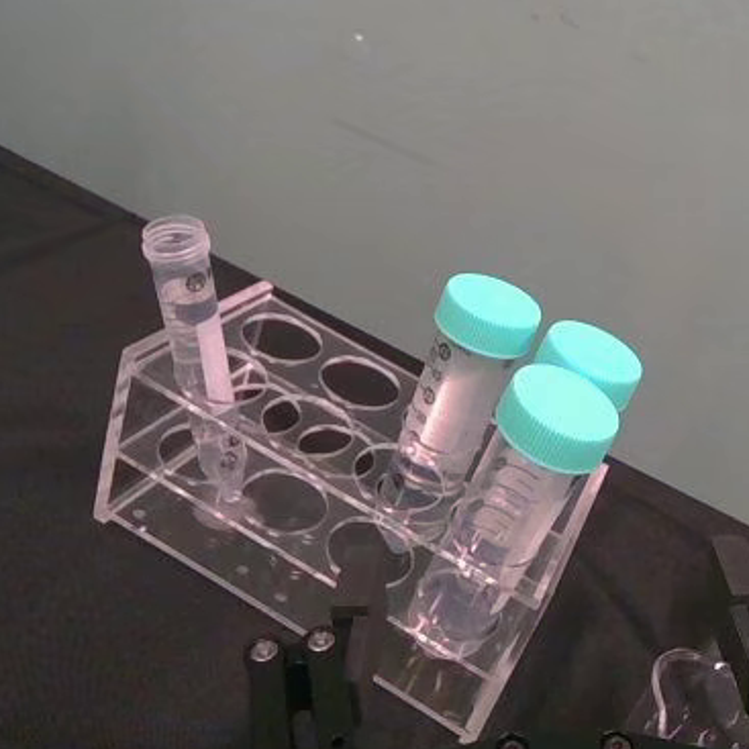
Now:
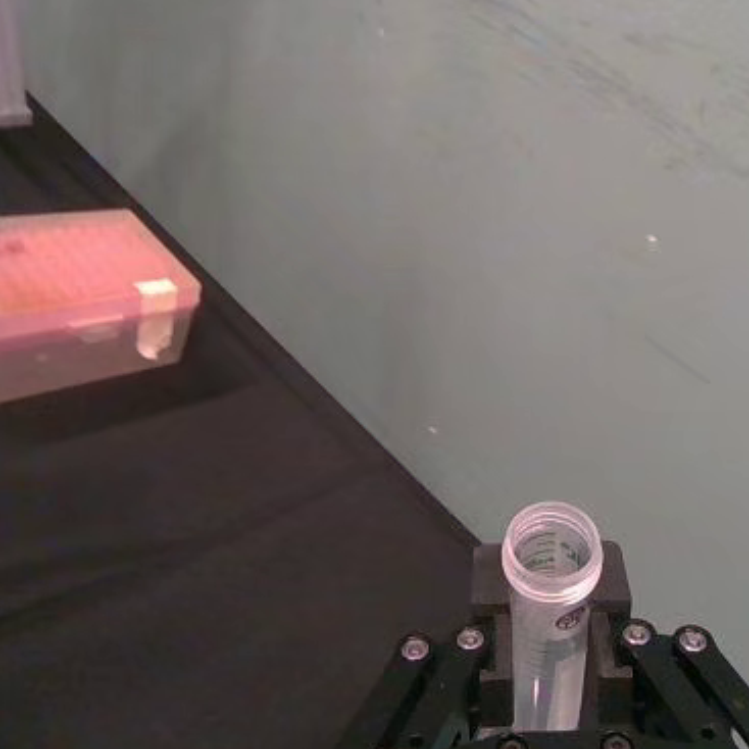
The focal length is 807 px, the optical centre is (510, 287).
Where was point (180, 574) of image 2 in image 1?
out of view
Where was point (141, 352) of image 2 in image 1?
out of view
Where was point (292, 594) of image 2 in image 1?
[51, 314]
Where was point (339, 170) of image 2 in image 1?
[12, 26]
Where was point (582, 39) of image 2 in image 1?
out of view
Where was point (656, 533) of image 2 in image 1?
[413, 319]
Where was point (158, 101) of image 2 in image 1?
out of view
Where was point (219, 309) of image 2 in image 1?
out of view
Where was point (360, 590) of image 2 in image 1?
[121, 307]
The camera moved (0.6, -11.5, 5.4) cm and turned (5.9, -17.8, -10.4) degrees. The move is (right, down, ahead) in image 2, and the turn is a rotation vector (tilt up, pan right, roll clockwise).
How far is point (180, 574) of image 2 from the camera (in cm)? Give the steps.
In image 1: out of view, so can't triangulate
Estimated depth ≈ 35.1 cm
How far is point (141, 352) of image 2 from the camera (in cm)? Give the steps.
In image 1: out of view, so can't triangulate
Estimated depth ≈ 42.9 cm
